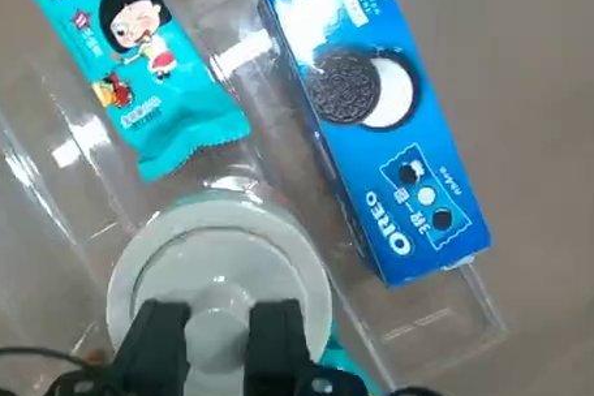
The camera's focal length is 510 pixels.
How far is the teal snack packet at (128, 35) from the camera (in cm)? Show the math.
Actual span ≈ 4.6 cm
Opposite edges: (78, 65), (170, 11)
Span in pixels = √((170 - 78)² + (65 - 11)²) = 107 px
Depth = focal length · actual span / span in pixels = 510 · 4.6 / 107 = 21.9 cm
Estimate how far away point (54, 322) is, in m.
0.349
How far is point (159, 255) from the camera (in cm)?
15.5
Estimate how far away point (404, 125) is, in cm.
25.9
